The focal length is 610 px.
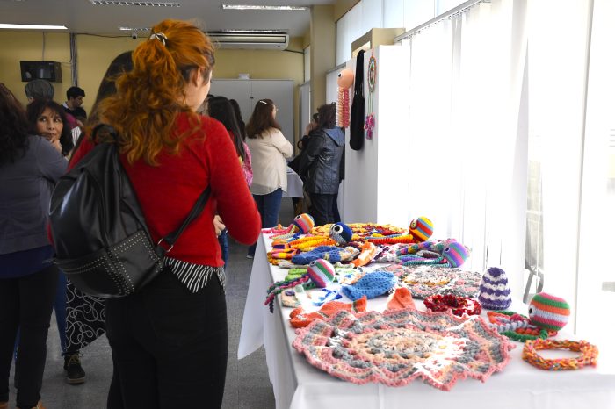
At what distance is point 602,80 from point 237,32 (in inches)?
330

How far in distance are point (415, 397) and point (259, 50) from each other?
1078cm

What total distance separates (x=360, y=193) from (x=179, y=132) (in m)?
3.23

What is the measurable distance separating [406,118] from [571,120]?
1.94 metres

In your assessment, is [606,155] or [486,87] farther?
[486,87]

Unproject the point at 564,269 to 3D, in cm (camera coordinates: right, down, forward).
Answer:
(87, 22, 205)

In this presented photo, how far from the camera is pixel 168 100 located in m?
1.23

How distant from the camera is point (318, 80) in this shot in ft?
25.9

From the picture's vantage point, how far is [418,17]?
4262 millimetres

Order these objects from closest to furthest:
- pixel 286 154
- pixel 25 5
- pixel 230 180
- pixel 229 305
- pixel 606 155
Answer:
pixel 230 180
pixel 606 155
pixel 229 305
pixel 286 154
pixel 25 5

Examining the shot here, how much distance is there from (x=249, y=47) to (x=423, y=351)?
1043 centimetres

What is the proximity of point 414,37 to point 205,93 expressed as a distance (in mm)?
2627

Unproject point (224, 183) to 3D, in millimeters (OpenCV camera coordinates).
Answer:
(-176, -44, 1295)

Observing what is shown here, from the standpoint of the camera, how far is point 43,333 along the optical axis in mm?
2254

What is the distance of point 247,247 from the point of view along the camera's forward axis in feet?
20.0

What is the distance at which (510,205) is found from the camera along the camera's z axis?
2396 millimetres

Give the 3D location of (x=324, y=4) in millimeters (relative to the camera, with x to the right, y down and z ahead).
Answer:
(221, -2574, 7848)

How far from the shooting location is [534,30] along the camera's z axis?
2.21m

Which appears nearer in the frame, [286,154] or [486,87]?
[486,87]

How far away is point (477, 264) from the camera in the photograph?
9.04ft

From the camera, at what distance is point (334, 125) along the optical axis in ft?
18.4

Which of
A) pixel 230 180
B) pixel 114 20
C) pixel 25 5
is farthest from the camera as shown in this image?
pixel 114 20

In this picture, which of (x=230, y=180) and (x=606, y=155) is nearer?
(x=230, y=180)
